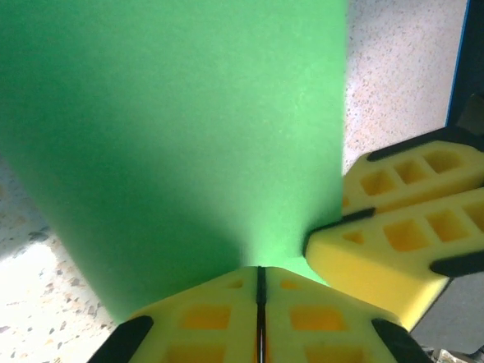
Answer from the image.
What offset, measured in the gripper's frame, separates the fingertips from the sheet at (x=175, y=117) (centimetres)? Tell me briefly.
Move 1.9 cm to the left, 5.0 cm up and 0.0 cm forward.
